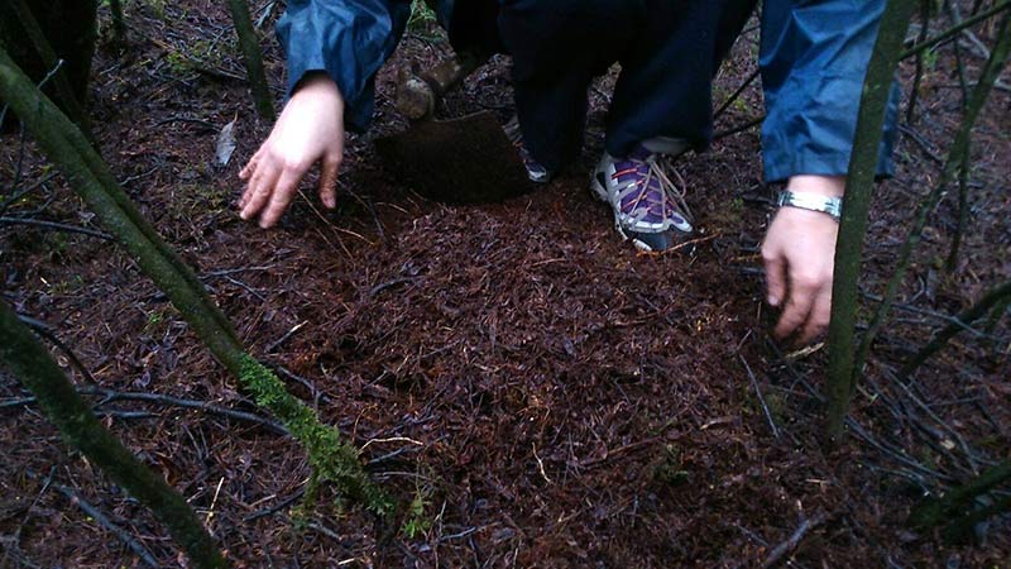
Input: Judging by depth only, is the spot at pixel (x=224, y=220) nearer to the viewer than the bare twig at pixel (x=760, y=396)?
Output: No.
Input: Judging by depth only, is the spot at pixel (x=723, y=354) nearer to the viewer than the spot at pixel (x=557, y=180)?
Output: Yes.
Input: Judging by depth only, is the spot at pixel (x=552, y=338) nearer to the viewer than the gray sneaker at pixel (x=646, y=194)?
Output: Yes.
